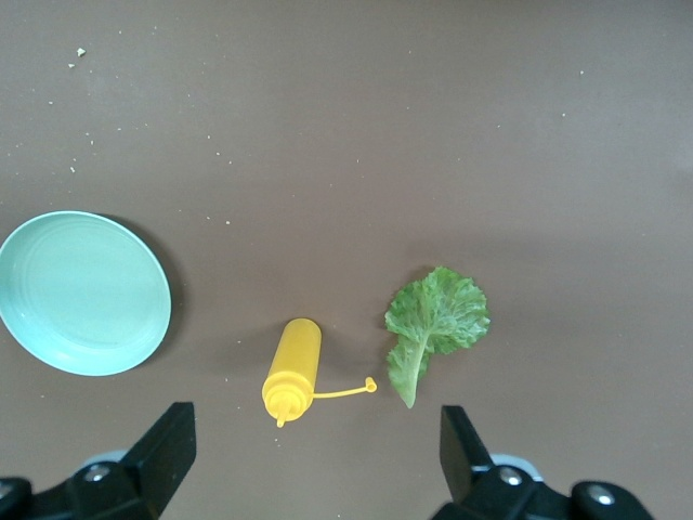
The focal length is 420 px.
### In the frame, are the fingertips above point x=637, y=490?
yes

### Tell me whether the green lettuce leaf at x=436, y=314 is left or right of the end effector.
right

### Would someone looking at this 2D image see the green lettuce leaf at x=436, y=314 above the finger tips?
yes

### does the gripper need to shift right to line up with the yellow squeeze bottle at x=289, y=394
no

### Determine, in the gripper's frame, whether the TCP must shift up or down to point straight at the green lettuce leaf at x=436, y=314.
down

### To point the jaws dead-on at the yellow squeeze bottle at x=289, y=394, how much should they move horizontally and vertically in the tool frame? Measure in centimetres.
left 4.0 and down 8.2

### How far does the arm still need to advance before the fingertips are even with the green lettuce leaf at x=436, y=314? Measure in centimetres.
32.8

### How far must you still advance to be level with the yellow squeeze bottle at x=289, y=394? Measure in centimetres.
20.1

